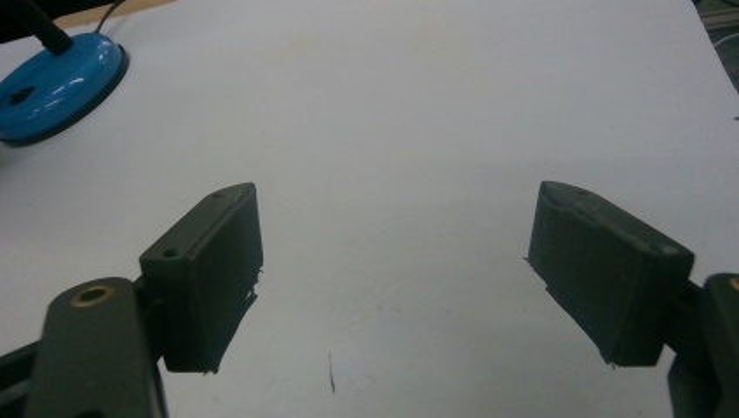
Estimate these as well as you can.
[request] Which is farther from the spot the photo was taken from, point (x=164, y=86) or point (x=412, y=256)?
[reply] point (x=164, y=86)
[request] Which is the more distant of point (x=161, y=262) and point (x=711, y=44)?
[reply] point (x=711, y=44)
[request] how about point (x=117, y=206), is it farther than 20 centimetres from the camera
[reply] yep
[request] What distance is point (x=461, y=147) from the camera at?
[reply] 20.0 centimetres
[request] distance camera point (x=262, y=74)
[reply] 28.9 centimetres
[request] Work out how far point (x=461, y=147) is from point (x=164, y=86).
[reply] 26.5 centimetres
